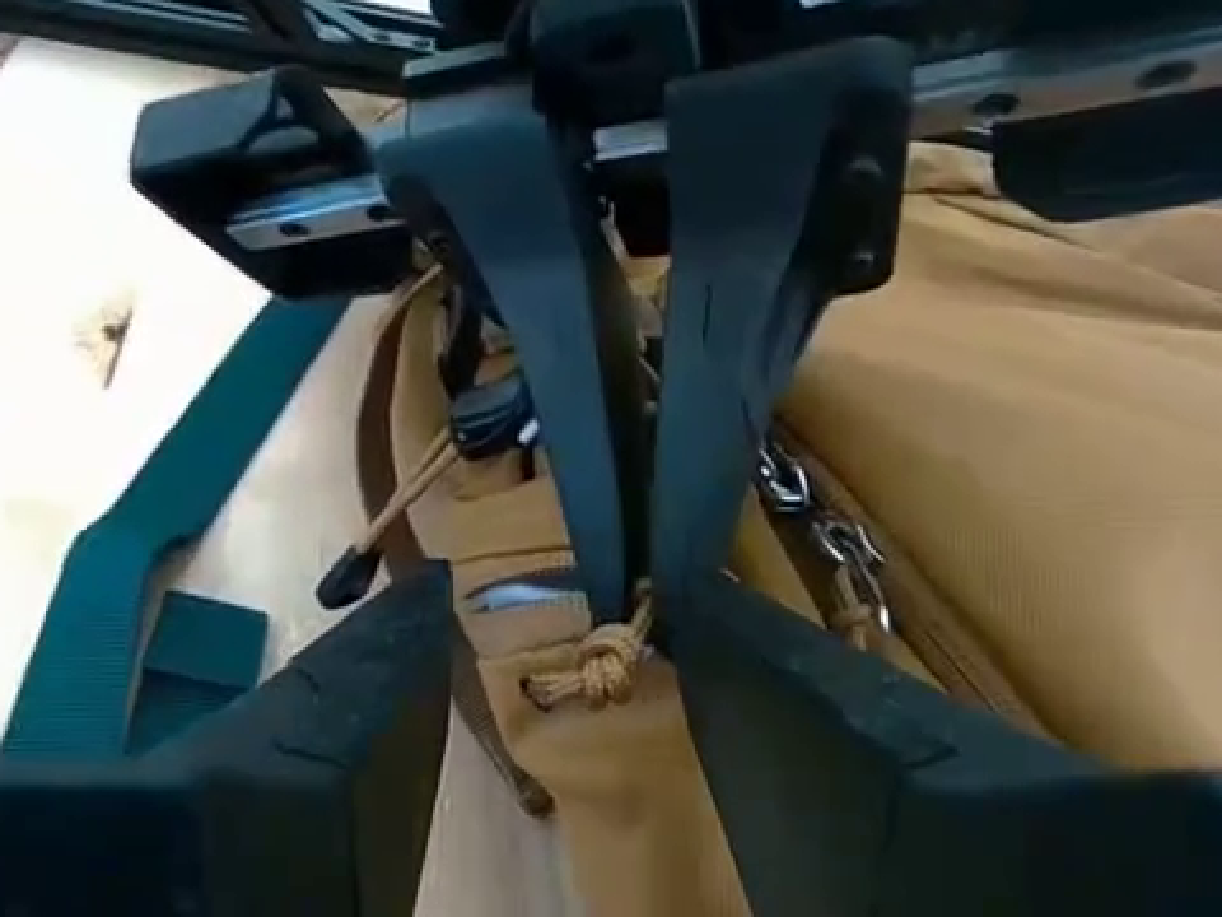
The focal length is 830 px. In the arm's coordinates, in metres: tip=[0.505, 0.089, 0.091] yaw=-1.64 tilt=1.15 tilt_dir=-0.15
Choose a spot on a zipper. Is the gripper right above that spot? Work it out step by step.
Zipper: pixel (815, 523)
Spot straight below the gripper: (543, 659)
Offset right in the image ≈ 0.057 m
Offset up in the image ≈ 0.040 m
Image right, in the arm's axes = (cos(yaw), sin(yaw)) = (cos(-1.64), sin(-1.64)) = (-0.069, -0.998)
Image up, in the arm's axes = (-sin(yaw), cos(yaw)) = (0.998, -0.069)
Move = offset right × image right + offset up × image up = 0.057 × (-0.069, -0.998) + 0.040 × (0.998, -0.069) = (0.036, -0.060) m
Target = tip + move = (0.505, 0.089) + (0.036, -0.060) = (0.541, 0.029) m
Length of the move = √(0.036² + (-0.060)²) = 0.070 m
Lined up (within 0.02 m)? 0.070 ≥ 0.02, so no
